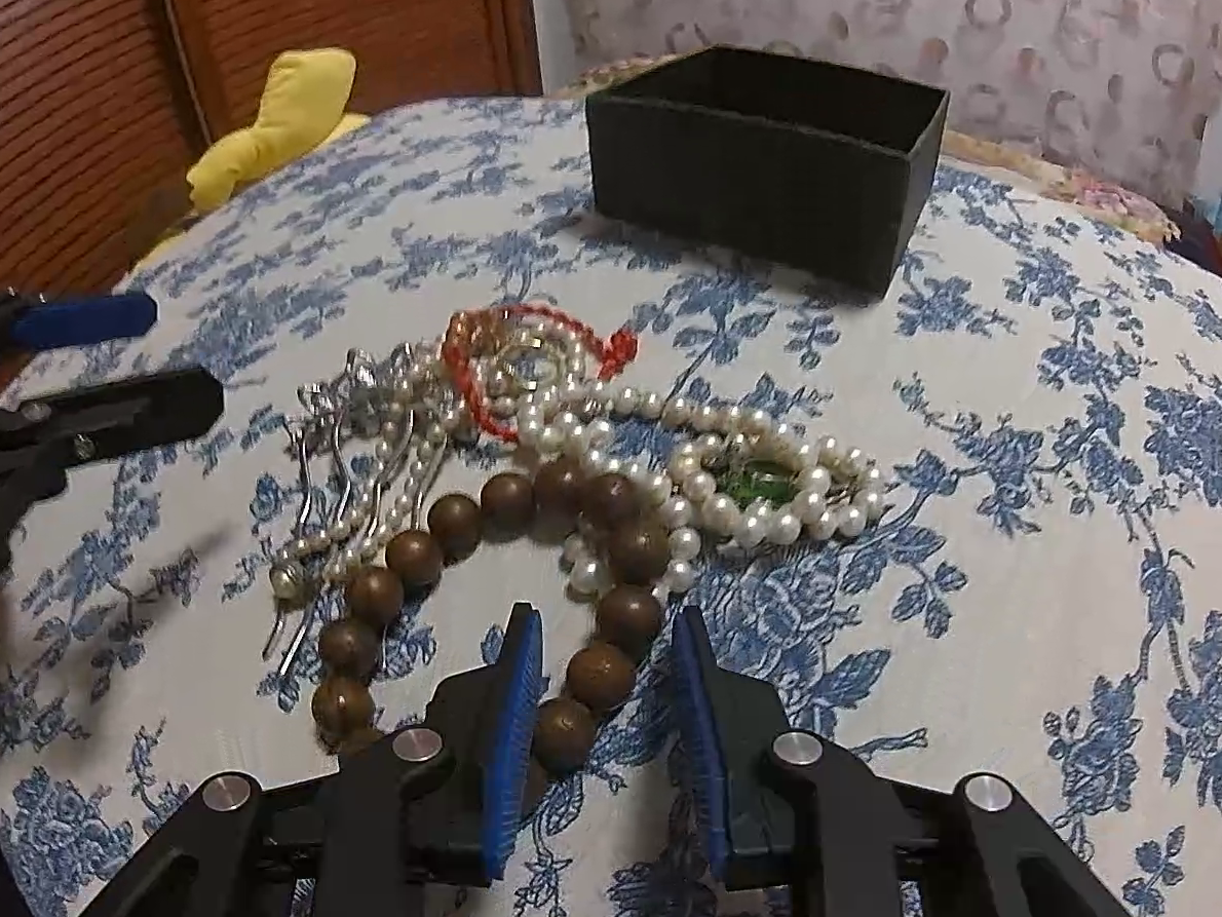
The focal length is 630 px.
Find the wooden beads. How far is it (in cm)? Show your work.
Position in the image: (599, 677)
Edges: (573, 657), (627, 698)
Apparent span = √((627 - 573)² + (698 - 657)²) = 68 px
Physical span ≈ 1.4 cm
Distance from the camera = focal length · physical span / apparent span = 630 · 1.4 / 68 = 13.0 cm
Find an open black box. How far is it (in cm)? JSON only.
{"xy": [765, 156], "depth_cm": 19.8}
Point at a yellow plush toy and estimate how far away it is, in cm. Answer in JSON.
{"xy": [281, 117], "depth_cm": 52.1}
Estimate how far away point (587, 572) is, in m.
0.143
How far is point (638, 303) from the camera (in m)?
0.216
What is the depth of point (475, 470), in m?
0.170
